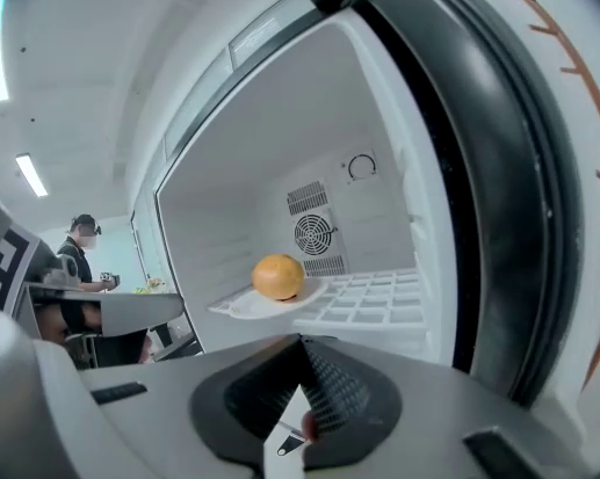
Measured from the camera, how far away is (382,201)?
266mm

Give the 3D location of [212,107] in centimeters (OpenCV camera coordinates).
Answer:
(-8.8, -13.7, 14.6)

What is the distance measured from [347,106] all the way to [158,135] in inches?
89.43

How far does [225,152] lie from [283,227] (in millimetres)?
204

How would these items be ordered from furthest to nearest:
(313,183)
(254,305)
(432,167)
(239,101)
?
(313,183)
(254,305)
(239,101)
(432,167)

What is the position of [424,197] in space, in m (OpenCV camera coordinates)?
(0.063, -0.022, 0.077)

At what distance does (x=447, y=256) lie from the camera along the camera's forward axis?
7.2cm

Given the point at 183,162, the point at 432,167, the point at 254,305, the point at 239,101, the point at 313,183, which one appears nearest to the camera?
the point at 432,167

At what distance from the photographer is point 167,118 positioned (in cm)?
127.7

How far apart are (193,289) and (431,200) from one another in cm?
36.2

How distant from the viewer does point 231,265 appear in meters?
0.372

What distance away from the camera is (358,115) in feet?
0.636

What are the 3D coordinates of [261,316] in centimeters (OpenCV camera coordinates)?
(-5.0, 10.0, 21.4)

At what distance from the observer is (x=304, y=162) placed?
1.059 feet

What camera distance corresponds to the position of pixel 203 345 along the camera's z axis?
280 mm

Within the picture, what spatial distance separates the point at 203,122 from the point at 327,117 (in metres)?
0.144

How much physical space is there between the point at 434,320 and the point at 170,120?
211.3 cm

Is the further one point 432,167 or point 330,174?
point 330,174

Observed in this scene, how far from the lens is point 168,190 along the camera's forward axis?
0.258 metres

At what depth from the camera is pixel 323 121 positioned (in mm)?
198

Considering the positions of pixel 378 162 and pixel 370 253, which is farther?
pixel 370 253

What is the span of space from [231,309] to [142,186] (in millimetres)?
3009

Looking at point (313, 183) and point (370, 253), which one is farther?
point (313, 183)
